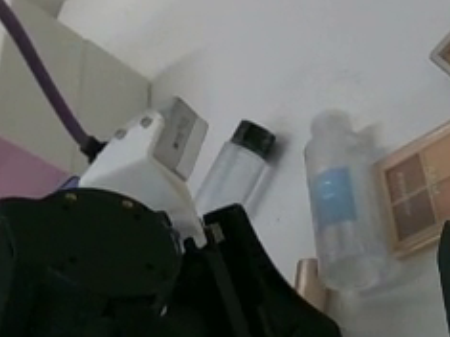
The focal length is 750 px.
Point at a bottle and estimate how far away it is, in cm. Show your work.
Pixel: (351, 246)
Edge pixels: (311, 206), (372, 196)
Size in pixels = √((372 − 311)² + (206 − 196)²) = 62 px
Actual size ≈ 3.6 cm
Depth = focal length × actual size / size in pixels = 750 × 3.6 / 62 = 43.5 cm
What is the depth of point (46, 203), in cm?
26.4
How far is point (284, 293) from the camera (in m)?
0.394
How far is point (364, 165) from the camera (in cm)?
46.4
